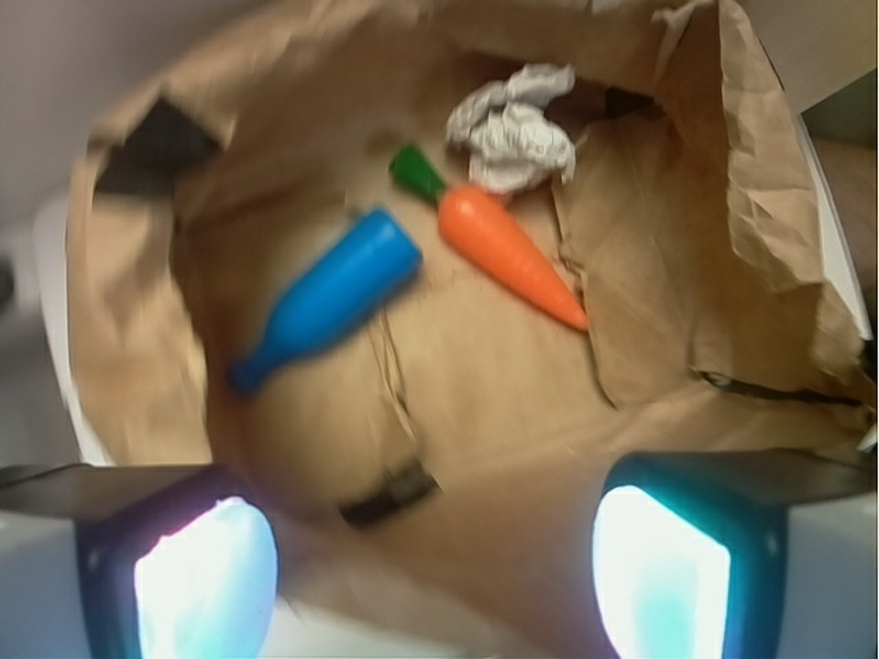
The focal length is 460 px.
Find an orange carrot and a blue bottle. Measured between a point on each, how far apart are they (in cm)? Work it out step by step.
Orange carrot: at (508, 253), depth ≈ 21.9 cm
Blue bottle: at (330, 297), depth ≈ 20.7 cm
Offset in the image plane ≈ 8.7 cm
Depth offset = 21.9 - 20.7 = 1.2 cm
Total distance = √(offset in the image plane² + depth offset²) = √(8.7² + 1.2²) = 8.8 cm
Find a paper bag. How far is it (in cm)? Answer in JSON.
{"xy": [714, 275], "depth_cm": 22.5}
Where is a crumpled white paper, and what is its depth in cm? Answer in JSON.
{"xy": [511, 126], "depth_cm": 19.2}
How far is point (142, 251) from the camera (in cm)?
13.1
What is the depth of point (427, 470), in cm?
23.3
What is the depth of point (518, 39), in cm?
17.9
